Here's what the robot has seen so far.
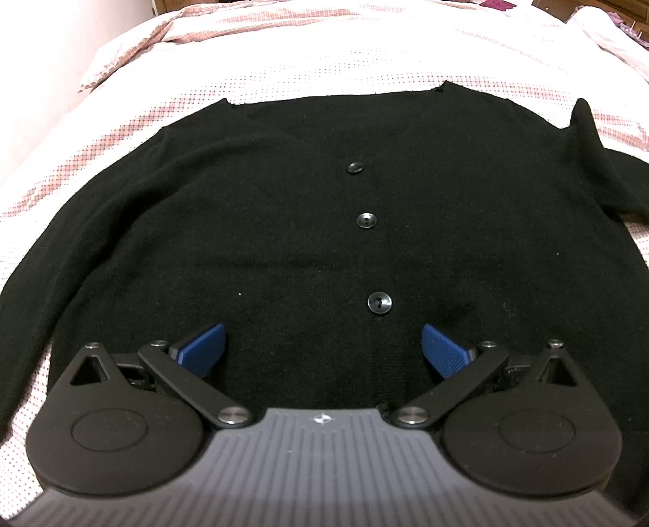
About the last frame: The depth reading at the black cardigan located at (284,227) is 19 centimeters.
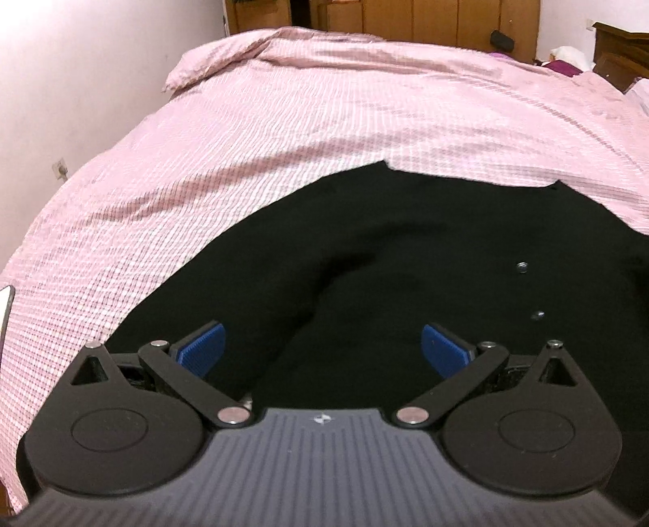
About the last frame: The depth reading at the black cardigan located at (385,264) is 26 centimeters.
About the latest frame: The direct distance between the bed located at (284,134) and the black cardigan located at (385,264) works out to 29 centimeters.
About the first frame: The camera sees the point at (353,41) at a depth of 45 centimeters.
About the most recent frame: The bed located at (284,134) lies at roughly 44 centimeters from the camera.
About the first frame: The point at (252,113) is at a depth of 30 centimeters.
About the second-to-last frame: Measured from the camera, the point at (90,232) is 19 centimeters away.
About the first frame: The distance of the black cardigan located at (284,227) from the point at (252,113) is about 18 centimeters.
